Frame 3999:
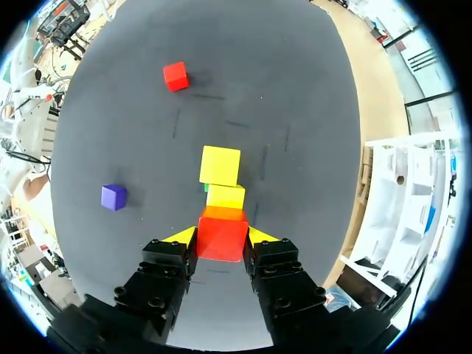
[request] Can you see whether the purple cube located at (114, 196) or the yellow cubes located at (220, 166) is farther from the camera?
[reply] the purple cube
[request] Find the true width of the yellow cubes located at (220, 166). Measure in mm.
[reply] 30mm
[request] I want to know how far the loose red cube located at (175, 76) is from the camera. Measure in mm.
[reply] 175mm
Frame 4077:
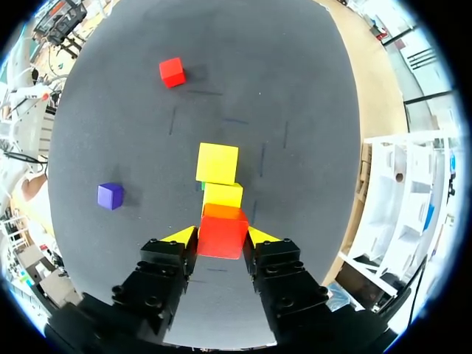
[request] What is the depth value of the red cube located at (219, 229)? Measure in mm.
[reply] 88mm
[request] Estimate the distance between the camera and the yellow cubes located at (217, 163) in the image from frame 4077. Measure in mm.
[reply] 119mm
